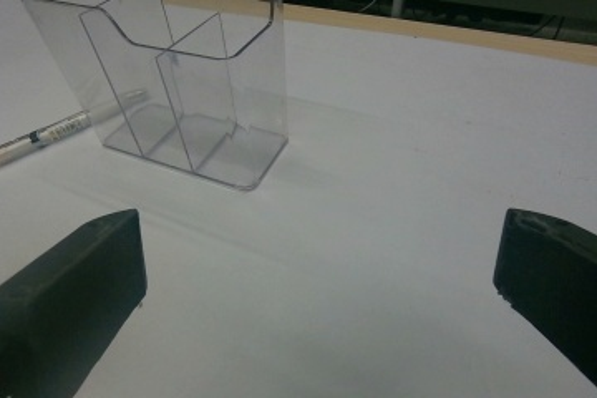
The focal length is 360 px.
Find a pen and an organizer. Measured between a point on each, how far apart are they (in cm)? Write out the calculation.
Pen: pixel (42, 136), depth ≈ 25.9 cm
Organizer: pixel (208, 68), depth ≈ 16.7 cm
Offset in the image plane ≈ 14.1 cm
Depth offset = 25.9 - 16.7 = 9.2 cm
Total distance = √(offset in the image plane² + depth offset²) = √(14.1² + 9.2²) = 16.8 cm
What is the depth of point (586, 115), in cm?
25.6
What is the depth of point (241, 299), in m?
0.18
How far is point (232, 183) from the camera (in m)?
0.23
